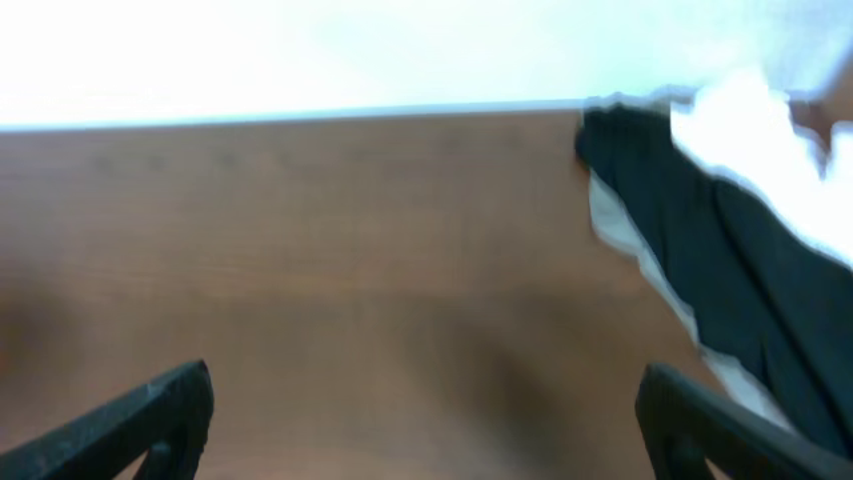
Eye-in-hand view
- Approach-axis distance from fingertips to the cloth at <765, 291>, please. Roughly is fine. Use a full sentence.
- The axial distance from the jaws to the cloth at <765, 291> is 10 inches.
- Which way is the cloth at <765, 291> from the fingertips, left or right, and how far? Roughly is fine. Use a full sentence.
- Taken left-right from the claw, the cloth at <765, 291> is located 12 inches right.
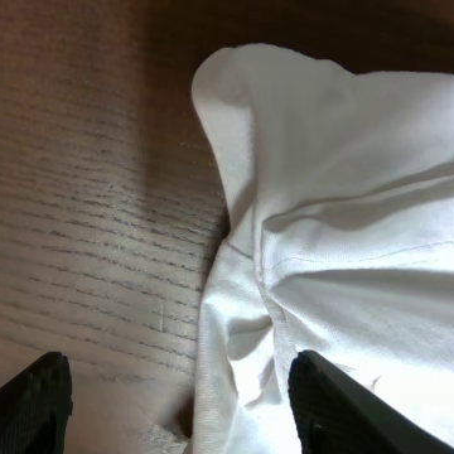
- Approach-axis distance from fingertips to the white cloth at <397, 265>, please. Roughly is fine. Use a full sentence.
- The axial distance from the jaws to the white cloth is 2 inches.
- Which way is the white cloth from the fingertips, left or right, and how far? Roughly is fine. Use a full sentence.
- Taken left-right from the claw, the white cloth is located 3 inches right.
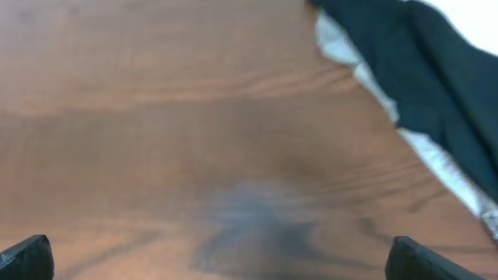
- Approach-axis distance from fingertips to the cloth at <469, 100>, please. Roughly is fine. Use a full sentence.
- The axial distance from the jaws to the cloth at <469, 100> is 11 inches.
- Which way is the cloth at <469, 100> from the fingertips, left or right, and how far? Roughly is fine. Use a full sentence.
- Taken left-right from the claw, the cloth at <469, 100> is located 11 inches right.
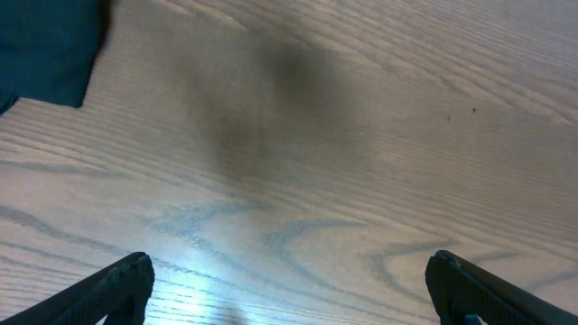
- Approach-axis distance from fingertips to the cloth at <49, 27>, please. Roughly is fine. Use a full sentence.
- The axial distance from the jaws to the cloth is 8 inches.
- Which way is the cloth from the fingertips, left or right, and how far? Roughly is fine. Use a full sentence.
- Taken left-right from the claw, the cloth is located 8 inches left.
